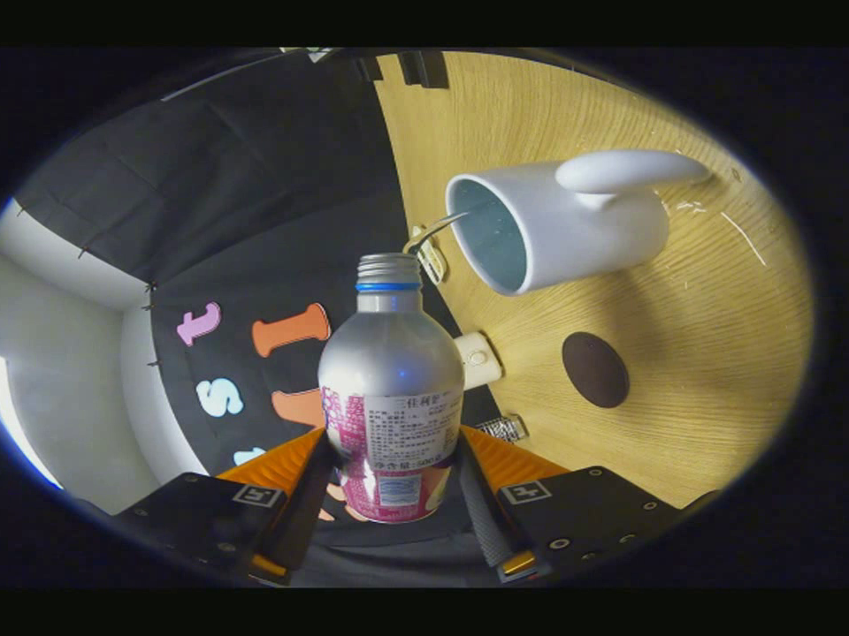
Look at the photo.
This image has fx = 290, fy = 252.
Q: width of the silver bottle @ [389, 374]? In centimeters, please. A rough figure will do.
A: 6
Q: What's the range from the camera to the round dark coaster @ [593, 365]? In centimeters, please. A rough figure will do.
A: 17
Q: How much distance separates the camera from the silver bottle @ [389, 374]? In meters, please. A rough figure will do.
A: 0.10
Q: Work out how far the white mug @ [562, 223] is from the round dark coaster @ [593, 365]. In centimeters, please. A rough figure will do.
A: 16
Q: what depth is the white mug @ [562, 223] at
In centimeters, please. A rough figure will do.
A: 7
